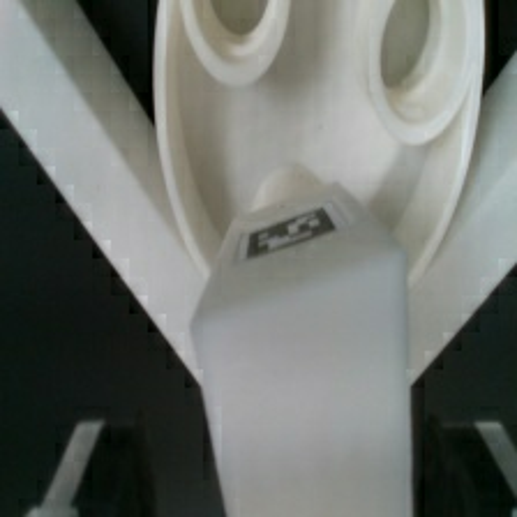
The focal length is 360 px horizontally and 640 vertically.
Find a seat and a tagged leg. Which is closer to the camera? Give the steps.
Seat: at (289, 105), depth ≈ 13.8 cm
Tagged leg: at (301, 324), depth ≈ 6.2 cm
Compare the depths: 6.2 < 13.8
Closer: tagged leg
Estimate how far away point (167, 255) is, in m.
0.13
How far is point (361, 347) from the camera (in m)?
0.06
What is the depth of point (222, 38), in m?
0.12
